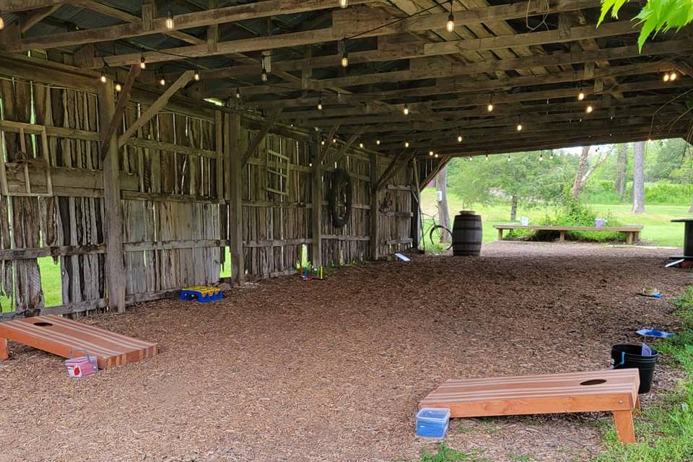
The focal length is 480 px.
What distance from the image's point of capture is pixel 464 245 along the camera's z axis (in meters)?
12.3

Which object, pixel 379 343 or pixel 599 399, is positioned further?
pixel 379 343

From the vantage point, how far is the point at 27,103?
4773 mm

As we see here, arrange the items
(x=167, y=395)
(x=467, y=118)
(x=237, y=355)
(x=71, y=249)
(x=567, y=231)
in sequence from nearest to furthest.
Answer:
(x=167, y=395)
(x=237, y=355)
(x=71, y=249)
(x=467, y=118)
(x=567, y=231)

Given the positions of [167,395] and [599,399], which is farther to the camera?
[167,395]

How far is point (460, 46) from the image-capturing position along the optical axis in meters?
4.72

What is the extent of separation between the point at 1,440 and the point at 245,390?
4.42 ft

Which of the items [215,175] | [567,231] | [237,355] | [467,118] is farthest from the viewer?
[567,231]

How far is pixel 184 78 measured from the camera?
17.9 feet

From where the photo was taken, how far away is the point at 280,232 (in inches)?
336

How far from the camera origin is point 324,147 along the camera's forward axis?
30.0 feet

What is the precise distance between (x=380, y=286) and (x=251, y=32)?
415 cm

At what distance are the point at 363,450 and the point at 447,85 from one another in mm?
5245

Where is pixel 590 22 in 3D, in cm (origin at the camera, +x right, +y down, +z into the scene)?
(239, -204, 468)

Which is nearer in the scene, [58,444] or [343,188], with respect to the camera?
[58,444]

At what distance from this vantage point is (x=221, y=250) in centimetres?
726

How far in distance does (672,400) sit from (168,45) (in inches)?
220

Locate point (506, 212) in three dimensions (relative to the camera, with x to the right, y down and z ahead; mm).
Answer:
(8993, -1035, 26953)

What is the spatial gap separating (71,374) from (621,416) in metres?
3.56

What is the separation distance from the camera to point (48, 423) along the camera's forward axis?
2766 mm

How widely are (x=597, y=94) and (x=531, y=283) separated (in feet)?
9.83

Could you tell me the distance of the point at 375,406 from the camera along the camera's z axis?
2988 mm

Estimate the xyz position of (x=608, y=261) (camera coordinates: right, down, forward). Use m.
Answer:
(5.76, 0.67, 10.52)
